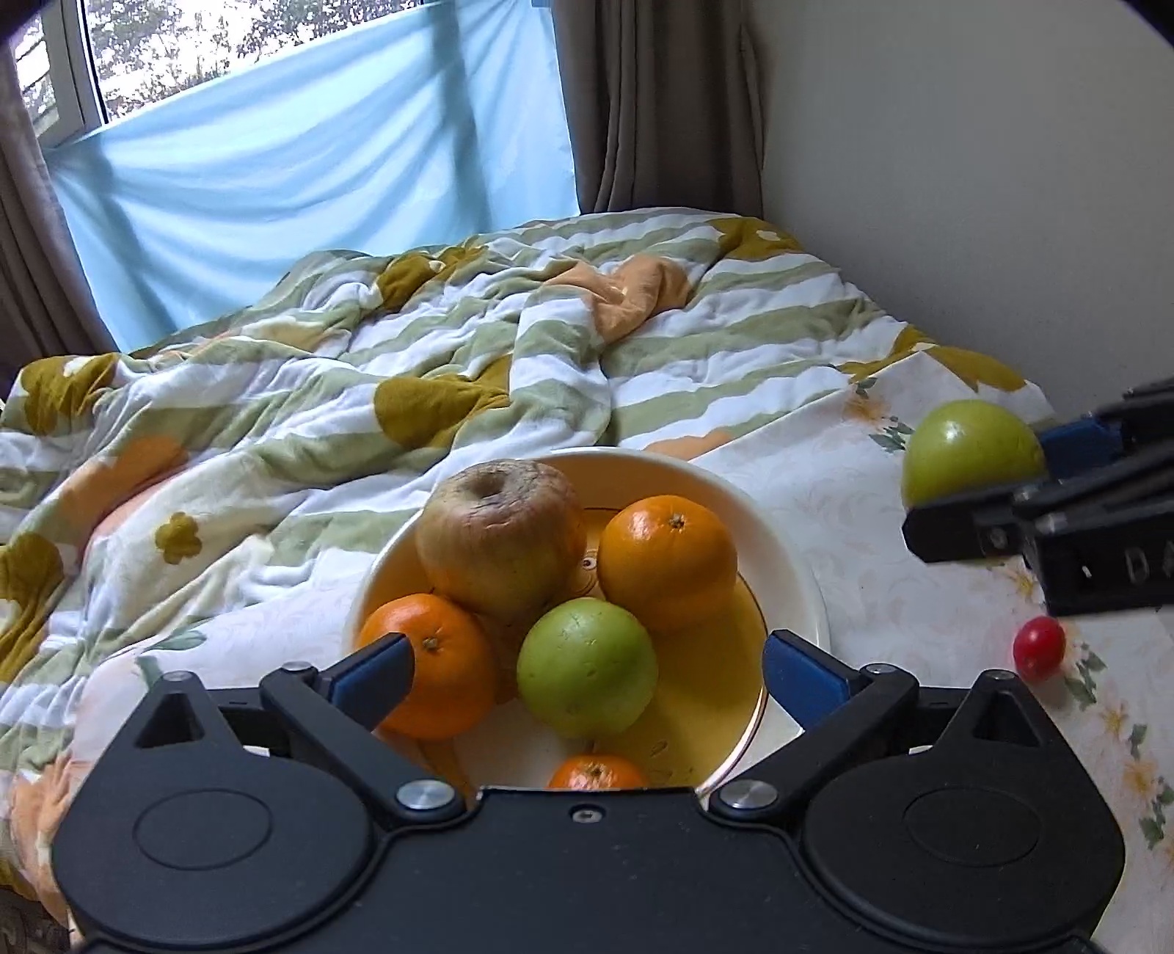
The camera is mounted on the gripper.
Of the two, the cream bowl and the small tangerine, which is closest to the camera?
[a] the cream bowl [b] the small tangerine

b

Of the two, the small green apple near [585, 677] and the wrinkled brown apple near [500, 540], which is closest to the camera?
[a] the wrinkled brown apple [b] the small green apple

b

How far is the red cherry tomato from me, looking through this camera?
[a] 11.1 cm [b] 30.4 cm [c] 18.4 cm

c

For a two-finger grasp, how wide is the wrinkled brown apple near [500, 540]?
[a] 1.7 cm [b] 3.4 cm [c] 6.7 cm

c

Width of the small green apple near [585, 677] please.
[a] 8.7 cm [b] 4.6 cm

b

